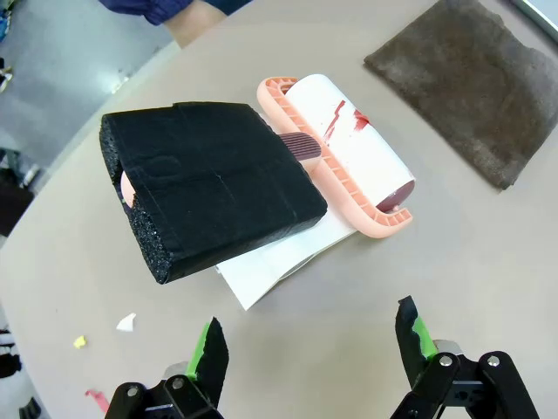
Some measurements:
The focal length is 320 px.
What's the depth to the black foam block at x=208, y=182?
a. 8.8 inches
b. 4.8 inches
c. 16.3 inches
b. 4.8 inches
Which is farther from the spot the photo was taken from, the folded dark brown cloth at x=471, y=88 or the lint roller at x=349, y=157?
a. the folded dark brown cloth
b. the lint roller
a. the folded dark brown cloth
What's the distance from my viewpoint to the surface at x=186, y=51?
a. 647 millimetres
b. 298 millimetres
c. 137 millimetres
b. 298 millimetres
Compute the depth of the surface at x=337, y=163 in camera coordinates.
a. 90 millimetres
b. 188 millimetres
b. 188 millimetres
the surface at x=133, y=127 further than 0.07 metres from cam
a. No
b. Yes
b. Yes
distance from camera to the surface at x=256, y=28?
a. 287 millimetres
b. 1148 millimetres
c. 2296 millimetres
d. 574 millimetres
a. 287 millimetres
